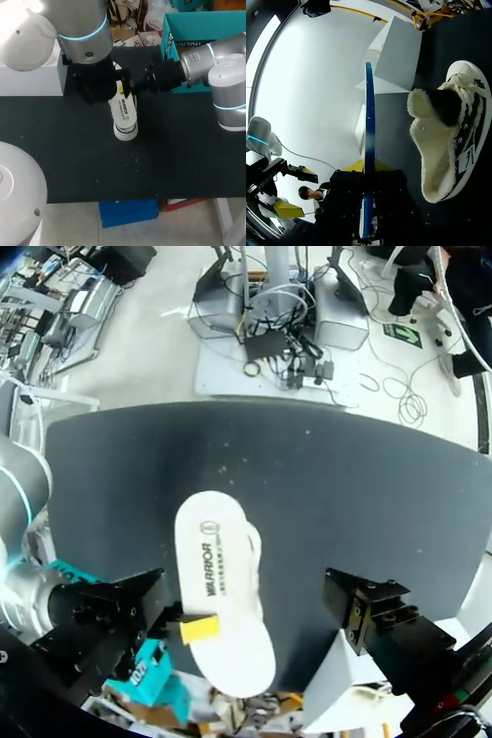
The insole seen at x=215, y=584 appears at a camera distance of 18.3 centimeters.
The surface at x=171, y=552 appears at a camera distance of 37.3 centimeters.
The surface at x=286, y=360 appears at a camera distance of 85.7 centimeters.
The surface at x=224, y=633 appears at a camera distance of 18.0 centimeters.
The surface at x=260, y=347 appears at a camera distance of 84.8 centimeters.
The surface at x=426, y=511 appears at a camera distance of 28.4 centimeters.
